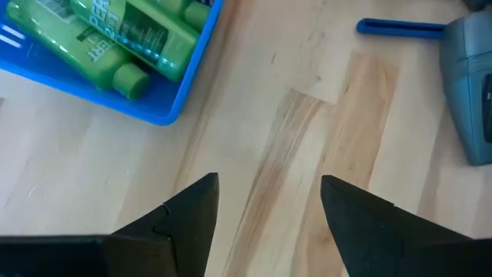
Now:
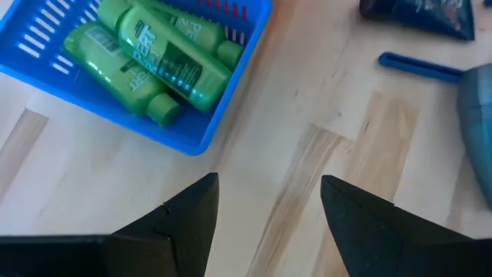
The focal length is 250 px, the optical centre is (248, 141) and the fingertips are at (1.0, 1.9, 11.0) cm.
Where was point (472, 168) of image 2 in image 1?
[453, 122]
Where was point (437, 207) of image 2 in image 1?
[417, 165]
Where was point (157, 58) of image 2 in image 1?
[116, 22]
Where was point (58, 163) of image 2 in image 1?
[22, 146]
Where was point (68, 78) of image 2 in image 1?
[20, 52]
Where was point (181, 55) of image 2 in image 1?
[142, 17]
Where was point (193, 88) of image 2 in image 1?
[160, 55]
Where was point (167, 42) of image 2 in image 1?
[125, 3]
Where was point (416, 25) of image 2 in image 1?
out of view
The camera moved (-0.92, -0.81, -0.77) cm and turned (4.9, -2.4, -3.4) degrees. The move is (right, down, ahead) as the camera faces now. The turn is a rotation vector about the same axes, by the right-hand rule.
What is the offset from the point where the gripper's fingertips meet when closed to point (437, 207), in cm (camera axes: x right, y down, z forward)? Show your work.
Match in image 1: (417, 165)
Lens distortion: small
Corrected for the turn = (417, 165) rotated by (-4.9, 2.4, 3.4) degrees = (433, 199)
Disparity in y = 199 − 207 = -8 px, too small to triangulate
Depth ≈ 20.9 cm
Right of the camera ≈ 16.1 cm
Down from the camera ≈ 5.6 cm
Offset = (right, down, depth) − fingertips = (16.1, 5.6, 20.9) − (1.0, 1.9, 11.0) = (15.1, 3.7, 9.9) cm
Would closing now pinch that exact spot? no
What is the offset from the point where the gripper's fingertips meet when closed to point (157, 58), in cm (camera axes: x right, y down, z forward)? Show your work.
Match in image 1: (116, 22)
Lens distortion: small
Corrected for the turn = (116, 22) rotated by (-4.9, 2.4, 3.4) degrees = (140, 43)
Disparity in x = 140 − 157 = -17 px
Pixels from centre = 140 − 248 = -108 px
Depth = (focal length × move right − pixels from centre × move ahead) ÷ disparity = (250 × (-0.92) − (-108) × (-0.77)) ÷ (-17) = (-230 − 83.16) ÷ (-17) = -313.16 ÷ (-17) = 18.4 cm
Right of the camera = (x − centre x) × depth ÷ focal length = (157 − 248) × 18.4 ÷ 250 = -6.7 cm
Down from the camera = (y − centre y) × depth ÷ focal length = (58 − 141) × 18.4 ÷ 250 = -6.1 cm
Offset = (right, down, depth) − fingertips = (-6.7, -6.1, 18.4) − (1.0, 1.9, 11.0) = (-7.7, -8.0, 7.4) cm
Would closing now pinch that exact spot? no
